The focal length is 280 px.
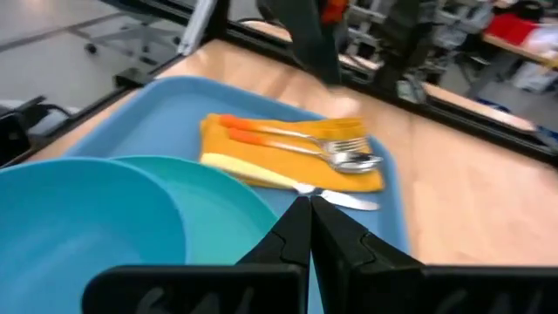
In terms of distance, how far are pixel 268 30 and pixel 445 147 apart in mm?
459

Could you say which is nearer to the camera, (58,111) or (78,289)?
(78,289)

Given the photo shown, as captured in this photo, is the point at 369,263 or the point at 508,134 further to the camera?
the point at 508,134

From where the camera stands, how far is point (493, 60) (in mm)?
2085

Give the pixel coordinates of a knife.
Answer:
(253,171)

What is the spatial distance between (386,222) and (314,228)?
26.6cm

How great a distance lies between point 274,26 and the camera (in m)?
0.690

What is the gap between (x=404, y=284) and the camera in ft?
0.131

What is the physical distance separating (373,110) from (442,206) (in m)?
0.220

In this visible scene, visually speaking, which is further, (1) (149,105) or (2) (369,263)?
(1) (149,105)

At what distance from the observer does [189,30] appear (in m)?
0.514

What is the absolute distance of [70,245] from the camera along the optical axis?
20.3 cm

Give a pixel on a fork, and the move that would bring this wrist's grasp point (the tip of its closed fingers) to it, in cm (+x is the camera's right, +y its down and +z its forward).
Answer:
(282, 132), offset (-0.8, -5.6, 27.8)

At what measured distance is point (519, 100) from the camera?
10.332 ft

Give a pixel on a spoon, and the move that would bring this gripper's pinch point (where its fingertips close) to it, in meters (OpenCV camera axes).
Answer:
[350, 160], offset (0.082, -0.016, 0.265)

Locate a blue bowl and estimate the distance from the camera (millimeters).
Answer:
(78, 217), 204 millimeters

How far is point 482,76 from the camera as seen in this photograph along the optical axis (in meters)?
2.193

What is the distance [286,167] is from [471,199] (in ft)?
0.929

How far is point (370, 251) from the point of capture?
0.207 feet

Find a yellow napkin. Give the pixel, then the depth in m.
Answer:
(292,156), 0.366 m

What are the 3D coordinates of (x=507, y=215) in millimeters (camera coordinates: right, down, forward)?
(329, 82, 404)

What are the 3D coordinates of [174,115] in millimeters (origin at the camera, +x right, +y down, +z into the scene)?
(-142, -59, 381)
